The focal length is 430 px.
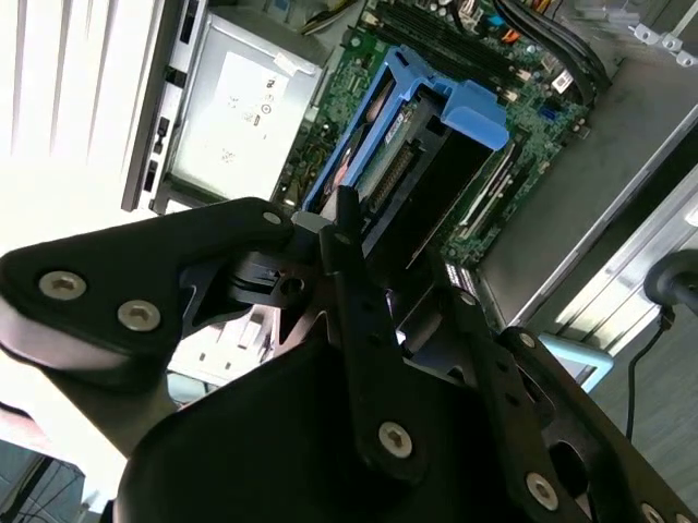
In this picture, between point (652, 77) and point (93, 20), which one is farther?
point (93, 20)

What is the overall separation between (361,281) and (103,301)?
0.171 ft

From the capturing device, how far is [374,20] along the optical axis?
0.375 meters

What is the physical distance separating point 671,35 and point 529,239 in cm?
20.0

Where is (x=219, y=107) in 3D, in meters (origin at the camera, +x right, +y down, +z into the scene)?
(-0.089, -0.106, 0.299)

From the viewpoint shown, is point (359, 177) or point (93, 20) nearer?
point (359, 177)

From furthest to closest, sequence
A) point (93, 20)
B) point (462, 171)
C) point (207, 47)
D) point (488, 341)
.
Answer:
point (93, 20)
point (207, 47)
point (462, 171)
point (488, 341)

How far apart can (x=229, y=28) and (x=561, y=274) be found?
30.5 cm

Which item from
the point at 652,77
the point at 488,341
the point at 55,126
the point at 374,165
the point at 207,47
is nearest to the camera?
the point at 488,341

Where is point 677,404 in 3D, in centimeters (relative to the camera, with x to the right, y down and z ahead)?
(145.9, 64.6, 188.8)

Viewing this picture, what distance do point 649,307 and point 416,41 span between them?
46.3 centimetres

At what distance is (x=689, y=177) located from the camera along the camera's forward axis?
475 mm

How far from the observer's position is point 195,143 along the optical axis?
31.2cm

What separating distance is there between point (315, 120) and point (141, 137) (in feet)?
0.620

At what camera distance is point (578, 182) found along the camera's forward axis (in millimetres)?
395

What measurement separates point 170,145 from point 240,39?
0.089 metres

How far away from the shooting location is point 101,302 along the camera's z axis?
6.8cm

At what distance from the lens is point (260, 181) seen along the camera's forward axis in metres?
0.327

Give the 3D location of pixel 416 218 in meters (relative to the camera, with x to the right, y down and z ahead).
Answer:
(0.021, -0.012, 0.132)

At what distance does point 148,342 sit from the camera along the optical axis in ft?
0.217

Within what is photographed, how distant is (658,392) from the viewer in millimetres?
1857

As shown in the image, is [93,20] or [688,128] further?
[93,20]

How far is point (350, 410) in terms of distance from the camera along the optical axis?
0.220ft
